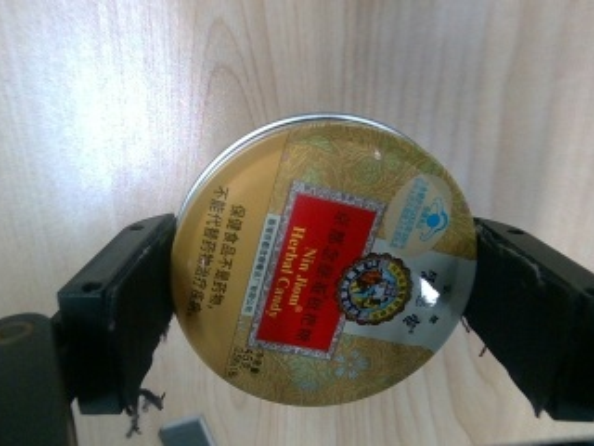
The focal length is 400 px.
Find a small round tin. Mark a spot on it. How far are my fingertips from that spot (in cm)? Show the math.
Where the fingertips would meet: at (309, 253), depth: about 11.2 cm
Small round tin: at (323, 251), depth: about 8.4 cm
Forward = object depth - fingertip depth = 8.4 - 11.2 = -2.8 cm
Right of the fingertips: about 0.1 cm
Down from the fingertips: about -0.2 cm
Distance = sqrt(forward^2 + right^2 + down^2) = sqrt((-2.8)^2 + 0.1^2 + (-0.2)^2) = 2.8 cm
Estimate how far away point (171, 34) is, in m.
0.141
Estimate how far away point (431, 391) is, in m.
0.202
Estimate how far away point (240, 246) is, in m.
0.084
